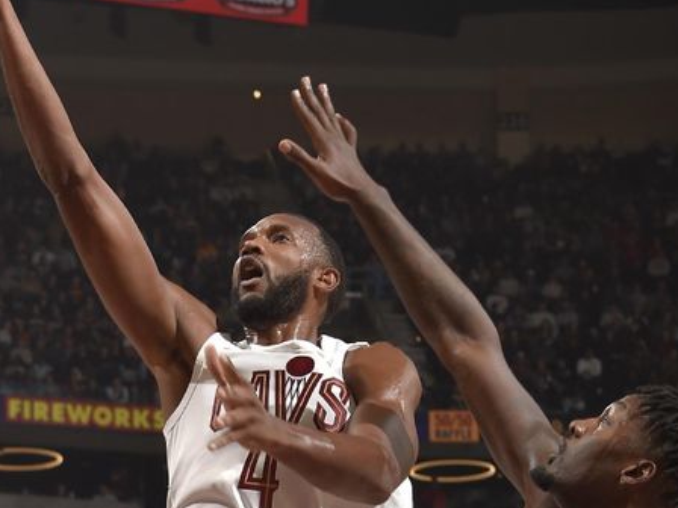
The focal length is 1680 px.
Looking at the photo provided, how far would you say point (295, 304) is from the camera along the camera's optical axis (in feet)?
14.1

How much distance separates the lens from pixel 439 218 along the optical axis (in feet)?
78.5

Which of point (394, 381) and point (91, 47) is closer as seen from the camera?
point (394, 381)

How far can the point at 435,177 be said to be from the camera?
81.1 ft

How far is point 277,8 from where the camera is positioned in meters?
21.0

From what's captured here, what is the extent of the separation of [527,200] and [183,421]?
20810 millimetres

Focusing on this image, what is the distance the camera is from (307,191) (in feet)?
81.7

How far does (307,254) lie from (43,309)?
1853cm

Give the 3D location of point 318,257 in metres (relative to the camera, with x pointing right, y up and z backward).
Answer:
(-0.05, -0.01, -4.37)

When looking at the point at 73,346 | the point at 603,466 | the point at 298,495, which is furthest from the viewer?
the point at 73,346

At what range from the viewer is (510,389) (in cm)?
403

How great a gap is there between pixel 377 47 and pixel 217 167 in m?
3.38

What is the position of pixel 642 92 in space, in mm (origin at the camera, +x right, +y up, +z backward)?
(4651, 2469, -26219)

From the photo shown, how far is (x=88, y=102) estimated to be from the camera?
2540 centimetres

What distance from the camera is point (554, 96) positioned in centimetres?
2634

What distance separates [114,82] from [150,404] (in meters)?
6.54

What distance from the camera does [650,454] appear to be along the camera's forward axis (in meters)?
3.33

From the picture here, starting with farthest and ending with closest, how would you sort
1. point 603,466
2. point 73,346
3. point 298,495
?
point 73,346 > point 298,495 > point 603,466

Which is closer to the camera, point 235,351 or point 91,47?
point 235,351

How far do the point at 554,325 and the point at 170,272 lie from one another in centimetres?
531

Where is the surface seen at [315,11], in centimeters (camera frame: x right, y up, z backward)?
(-31, 314, -2186)

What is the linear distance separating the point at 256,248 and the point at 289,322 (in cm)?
21
